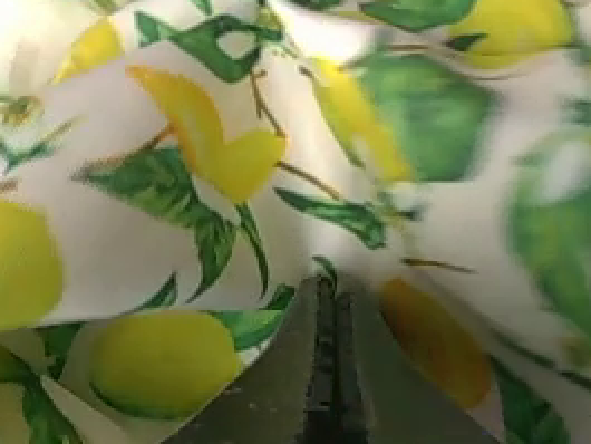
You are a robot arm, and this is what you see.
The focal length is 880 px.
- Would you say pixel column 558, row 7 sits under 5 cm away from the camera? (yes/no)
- no
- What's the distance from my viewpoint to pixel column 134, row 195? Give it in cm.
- around 13 cm
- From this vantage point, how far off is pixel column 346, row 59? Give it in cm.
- around 13 cm
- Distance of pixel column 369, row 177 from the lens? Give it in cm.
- around 13 cm
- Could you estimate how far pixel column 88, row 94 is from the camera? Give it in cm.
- around 13 cm
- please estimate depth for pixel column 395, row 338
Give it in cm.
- around 13 cm
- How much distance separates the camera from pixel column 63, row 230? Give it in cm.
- around 12 cm
